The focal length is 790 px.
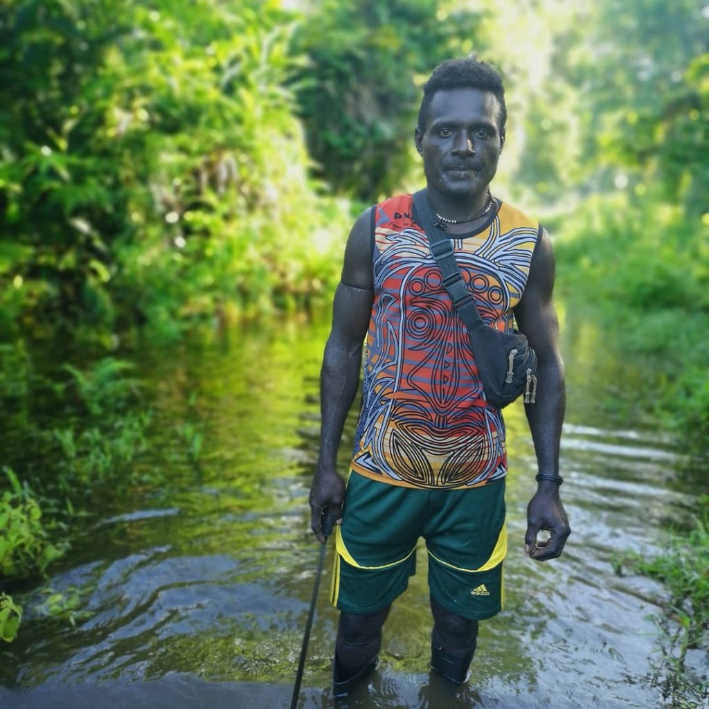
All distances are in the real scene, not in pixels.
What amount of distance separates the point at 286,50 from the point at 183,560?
496 inches

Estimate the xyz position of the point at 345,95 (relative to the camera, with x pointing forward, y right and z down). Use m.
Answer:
(15.92, -0.17, -5.20)

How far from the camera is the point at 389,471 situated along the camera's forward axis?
2.45 meters

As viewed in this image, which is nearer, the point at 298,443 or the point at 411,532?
the point at 411,532

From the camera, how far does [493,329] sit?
2.32 m

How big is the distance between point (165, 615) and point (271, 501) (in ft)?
4.19

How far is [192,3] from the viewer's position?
11727 millimetres

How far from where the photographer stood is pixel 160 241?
9.95 m

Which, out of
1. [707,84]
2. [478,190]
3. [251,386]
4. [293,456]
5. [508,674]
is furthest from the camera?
[707,84]

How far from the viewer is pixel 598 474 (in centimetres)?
525

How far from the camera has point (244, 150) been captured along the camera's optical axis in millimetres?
11125

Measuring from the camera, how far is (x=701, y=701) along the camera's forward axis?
285 centimetres

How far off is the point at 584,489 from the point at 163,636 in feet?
9.41

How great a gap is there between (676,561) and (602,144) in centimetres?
1406

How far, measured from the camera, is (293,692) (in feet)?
9.21

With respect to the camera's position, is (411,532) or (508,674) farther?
(508,674)

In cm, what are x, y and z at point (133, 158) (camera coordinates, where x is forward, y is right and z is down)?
(961, -268, -237)

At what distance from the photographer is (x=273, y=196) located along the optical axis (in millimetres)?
11539

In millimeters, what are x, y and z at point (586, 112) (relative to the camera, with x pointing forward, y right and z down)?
(35438, 10356, -10820)

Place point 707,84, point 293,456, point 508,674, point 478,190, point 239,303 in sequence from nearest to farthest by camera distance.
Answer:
point 478,190 < point 508,674 < point 293,456 < point 239,303 < point 707,84

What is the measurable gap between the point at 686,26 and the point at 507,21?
47.1 feet

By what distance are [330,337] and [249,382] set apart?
4.75m
